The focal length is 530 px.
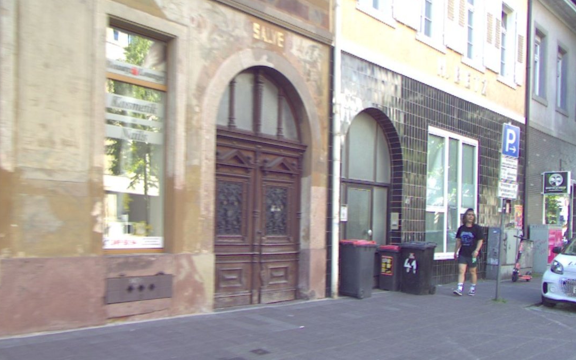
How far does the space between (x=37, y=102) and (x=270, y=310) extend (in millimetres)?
4425

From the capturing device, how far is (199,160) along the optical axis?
299 inches

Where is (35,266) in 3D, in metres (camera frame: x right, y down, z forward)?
(-2.83, 0.93, 5.56)

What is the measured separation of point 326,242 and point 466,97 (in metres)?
6.64

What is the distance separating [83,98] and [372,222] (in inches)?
281

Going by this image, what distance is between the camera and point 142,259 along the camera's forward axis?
6720 millimetres

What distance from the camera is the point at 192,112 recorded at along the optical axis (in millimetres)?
7518

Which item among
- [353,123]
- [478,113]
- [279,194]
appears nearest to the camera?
[279,194]

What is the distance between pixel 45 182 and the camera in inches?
227

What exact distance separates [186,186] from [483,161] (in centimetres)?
1021

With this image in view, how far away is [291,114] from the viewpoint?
971 cm

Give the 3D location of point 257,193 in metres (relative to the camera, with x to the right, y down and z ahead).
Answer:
(-0.51, 0.21, 8.84)

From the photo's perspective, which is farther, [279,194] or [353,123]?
[353,123]

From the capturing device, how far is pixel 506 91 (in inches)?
653

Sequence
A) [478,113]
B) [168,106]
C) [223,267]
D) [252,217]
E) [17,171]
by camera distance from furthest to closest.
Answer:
[478,113] → [252,217] → [223,267] → [168,106] → [17,171]

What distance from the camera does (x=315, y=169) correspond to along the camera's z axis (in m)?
9.72

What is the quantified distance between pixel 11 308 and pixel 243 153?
4243 mm

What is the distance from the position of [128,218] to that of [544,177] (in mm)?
14924

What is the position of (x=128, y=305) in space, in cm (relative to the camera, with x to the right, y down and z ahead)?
(-204, 155, 651)

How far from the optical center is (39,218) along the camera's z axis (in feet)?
18.6

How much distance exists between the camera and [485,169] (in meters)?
15.3

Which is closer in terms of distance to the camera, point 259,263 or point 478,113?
point 259,263

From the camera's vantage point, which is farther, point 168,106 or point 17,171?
point 168,106
